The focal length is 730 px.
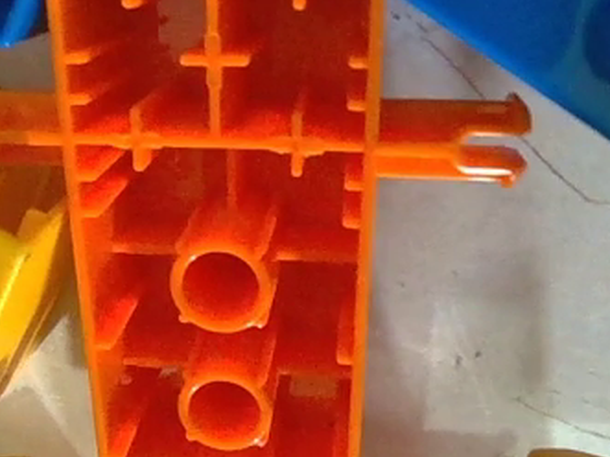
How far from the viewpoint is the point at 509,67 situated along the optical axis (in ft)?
0.171

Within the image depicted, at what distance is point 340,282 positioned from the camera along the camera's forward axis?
8.7cm

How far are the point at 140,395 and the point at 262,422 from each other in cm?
2.1

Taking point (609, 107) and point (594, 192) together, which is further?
point (594, 192)

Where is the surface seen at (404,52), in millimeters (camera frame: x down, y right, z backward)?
(-22, 12, -89)

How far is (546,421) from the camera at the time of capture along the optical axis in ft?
0.355

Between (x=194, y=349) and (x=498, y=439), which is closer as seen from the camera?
(x=194, y=349)

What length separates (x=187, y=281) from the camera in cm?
7.5

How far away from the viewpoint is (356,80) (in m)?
0.068

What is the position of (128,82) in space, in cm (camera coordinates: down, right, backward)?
(-1.6, -1.9, -7.6)

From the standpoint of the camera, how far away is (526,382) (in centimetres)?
10.6

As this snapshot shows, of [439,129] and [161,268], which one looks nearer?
[439,129]

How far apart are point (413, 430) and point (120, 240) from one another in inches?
2.20

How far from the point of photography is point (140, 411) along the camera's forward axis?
0.092 meters

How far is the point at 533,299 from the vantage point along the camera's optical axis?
0.331 ft

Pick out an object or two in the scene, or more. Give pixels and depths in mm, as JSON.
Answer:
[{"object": "orange plate", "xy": [222, 290], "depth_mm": 79}]

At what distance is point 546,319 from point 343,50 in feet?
0.164
